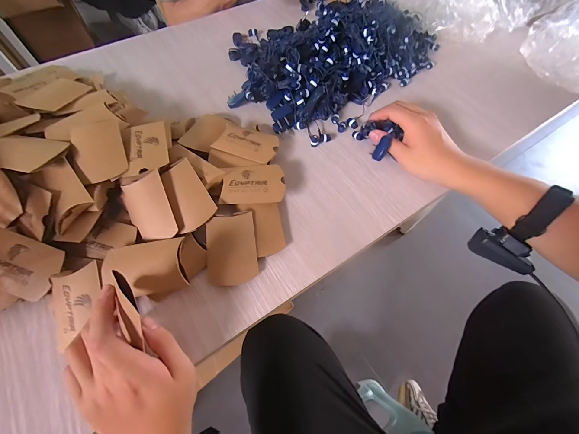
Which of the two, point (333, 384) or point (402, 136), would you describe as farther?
point (333, 384)

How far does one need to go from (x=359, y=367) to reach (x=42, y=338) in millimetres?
911

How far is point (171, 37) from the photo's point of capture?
1.743ft

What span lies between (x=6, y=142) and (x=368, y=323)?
1039mm

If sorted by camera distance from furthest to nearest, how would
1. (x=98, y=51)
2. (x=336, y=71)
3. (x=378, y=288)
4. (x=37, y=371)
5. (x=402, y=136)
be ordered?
1. (x=378, y=288)
2. (x=98, y=51)
3. (x=336, y=71)
4. (x=402, y=136)
5. (x=37, y=371)

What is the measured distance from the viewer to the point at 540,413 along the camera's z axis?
42.8 centimetres

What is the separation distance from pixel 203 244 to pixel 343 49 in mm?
386

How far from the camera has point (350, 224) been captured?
1.142 feet

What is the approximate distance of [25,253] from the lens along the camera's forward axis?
28.3 cm

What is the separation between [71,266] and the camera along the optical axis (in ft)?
0.962

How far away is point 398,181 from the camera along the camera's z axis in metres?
0.384

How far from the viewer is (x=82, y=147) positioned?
0.319 metres

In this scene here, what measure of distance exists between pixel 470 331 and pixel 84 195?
70.4 cm

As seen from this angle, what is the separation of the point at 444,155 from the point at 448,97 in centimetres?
19.7

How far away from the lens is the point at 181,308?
294mm

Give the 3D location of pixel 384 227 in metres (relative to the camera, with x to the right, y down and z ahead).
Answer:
(0.124, 0.014, 0.346)

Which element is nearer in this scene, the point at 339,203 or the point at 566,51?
the point at 339,203

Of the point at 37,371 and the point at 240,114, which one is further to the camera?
the point at 240,114

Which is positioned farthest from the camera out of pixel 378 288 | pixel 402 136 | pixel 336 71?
pixel 378 288

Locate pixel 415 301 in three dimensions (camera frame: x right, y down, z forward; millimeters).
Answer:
(481, 322, 1018)

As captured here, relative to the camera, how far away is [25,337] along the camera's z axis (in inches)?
10.96

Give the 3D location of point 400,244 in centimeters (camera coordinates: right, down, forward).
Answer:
(45.7, 11.5, 109.1)

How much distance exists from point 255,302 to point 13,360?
24.7 centimetres
